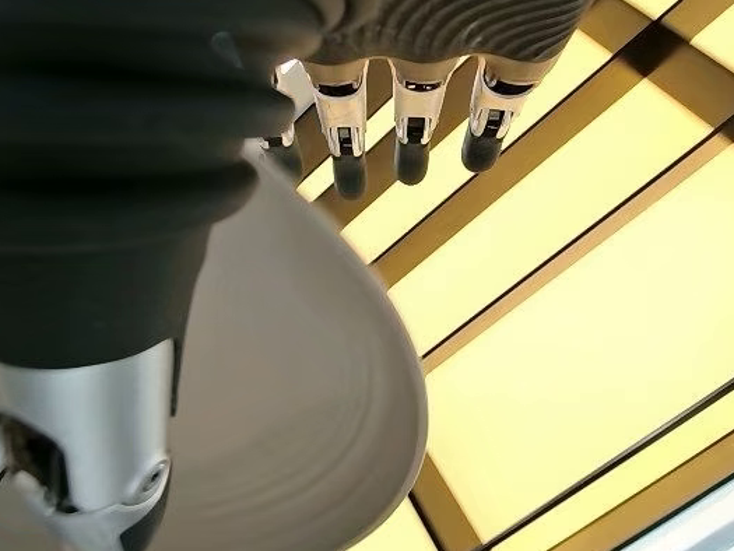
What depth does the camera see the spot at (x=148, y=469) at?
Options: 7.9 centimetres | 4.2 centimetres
7.9 centimetres
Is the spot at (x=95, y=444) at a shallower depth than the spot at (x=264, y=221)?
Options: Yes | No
Yes
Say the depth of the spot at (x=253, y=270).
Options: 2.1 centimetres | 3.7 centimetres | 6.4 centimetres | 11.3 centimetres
11.3 centimetres
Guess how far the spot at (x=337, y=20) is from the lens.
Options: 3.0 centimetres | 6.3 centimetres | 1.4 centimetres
6.3 centimetres
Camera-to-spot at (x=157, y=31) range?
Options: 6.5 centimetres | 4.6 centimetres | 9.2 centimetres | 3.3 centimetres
4.6 centimetres
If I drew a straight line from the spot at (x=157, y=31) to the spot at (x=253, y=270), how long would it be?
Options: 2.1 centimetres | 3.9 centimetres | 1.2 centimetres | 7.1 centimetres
7.1 centimetres
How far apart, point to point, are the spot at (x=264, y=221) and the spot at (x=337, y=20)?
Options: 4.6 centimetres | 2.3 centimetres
4.6 centimetres
